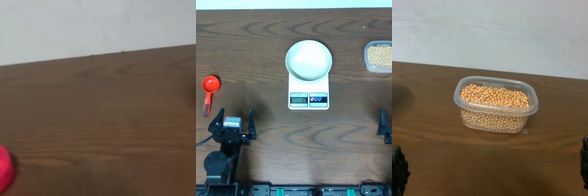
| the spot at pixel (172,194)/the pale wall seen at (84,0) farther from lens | the pale wall seen at (84,0) |
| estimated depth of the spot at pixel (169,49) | 59.3 centimetres |
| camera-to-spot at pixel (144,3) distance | 54.6 centimetres |
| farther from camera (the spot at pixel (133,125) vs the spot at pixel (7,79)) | the spot at pixel (7,79) |
